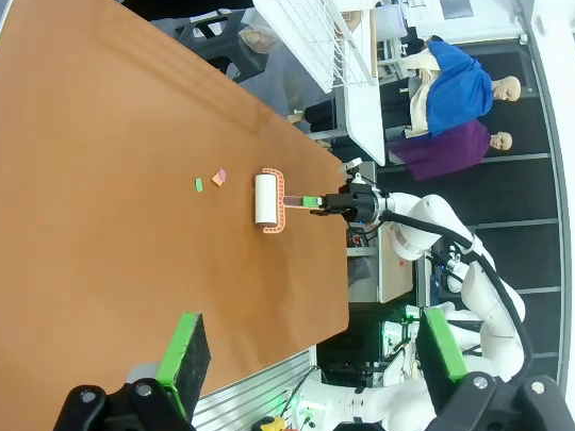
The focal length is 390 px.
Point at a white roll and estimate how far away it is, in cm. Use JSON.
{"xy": [264, 181], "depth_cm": 77.5}
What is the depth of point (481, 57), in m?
3.805
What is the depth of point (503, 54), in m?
3.715
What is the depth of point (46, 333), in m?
0.336
